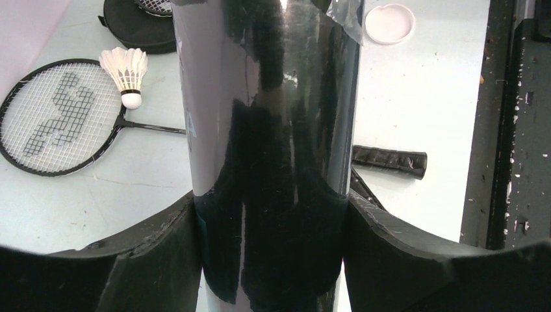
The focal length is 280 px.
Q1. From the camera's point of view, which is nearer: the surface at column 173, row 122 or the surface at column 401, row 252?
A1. Should be the surface at column 401, row 252.

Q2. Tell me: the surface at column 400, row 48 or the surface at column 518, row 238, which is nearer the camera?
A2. It looks like the surface at column 518, row 238 is nearer.

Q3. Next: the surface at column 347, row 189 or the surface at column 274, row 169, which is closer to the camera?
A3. The surface at column 274, row 169 sits closer.

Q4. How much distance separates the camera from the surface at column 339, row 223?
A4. Roughly 10.8 cm.

